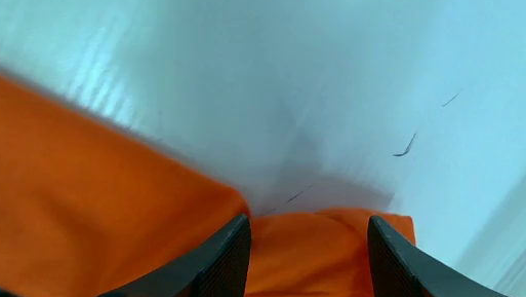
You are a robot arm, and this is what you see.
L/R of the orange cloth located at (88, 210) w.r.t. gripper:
left
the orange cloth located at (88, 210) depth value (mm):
151
